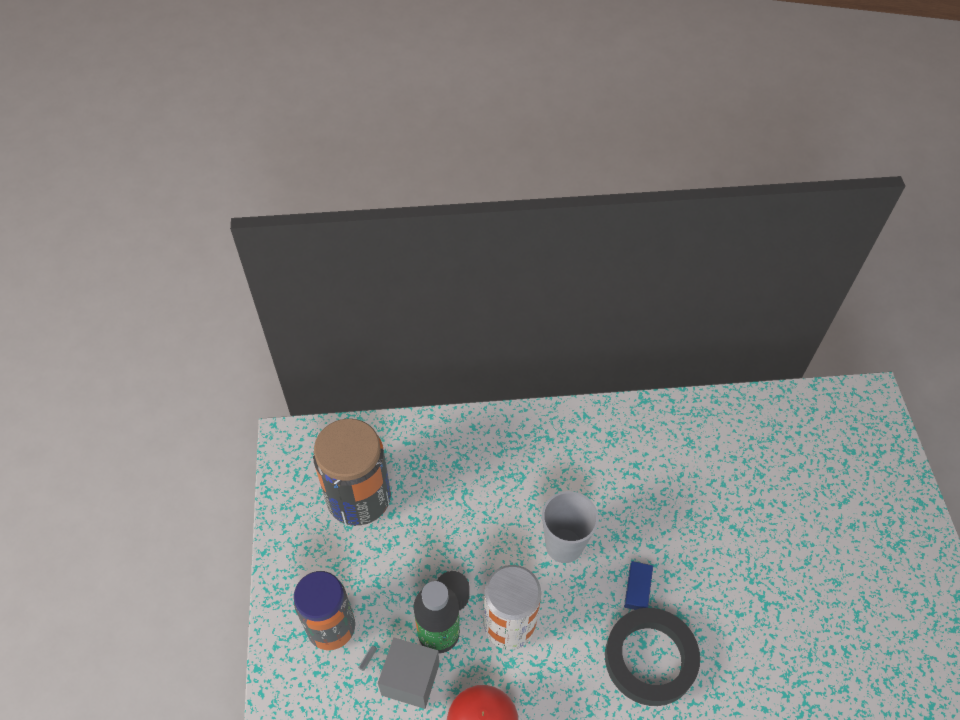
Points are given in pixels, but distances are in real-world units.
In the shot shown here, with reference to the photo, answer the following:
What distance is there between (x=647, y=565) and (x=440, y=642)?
28.7cm

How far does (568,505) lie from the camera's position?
1203 mm

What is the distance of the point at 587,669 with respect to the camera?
114.9 centimetres

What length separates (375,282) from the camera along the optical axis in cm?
141.6

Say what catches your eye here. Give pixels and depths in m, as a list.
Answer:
- cup (568, 525): 1.240 m
- cube (409, 673): 1.091 m

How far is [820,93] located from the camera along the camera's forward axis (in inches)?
104.86

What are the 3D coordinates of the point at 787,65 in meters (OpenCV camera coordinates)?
(0.900, -0.862, 2.731)

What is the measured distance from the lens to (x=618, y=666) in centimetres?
112.8

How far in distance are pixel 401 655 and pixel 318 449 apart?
0.873 feet

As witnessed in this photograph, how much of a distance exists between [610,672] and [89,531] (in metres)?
1.231

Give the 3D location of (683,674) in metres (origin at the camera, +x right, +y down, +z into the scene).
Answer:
(0.245, 0.379, 1.123)

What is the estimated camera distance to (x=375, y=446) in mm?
1155

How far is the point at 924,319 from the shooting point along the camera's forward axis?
7.282 ft

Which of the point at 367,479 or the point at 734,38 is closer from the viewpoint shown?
the point at 367,479

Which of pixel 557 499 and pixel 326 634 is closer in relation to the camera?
pixel 326 634

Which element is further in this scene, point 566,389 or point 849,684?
point 566,389

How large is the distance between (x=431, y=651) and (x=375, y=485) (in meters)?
0.214

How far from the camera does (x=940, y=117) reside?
2611 millimetres
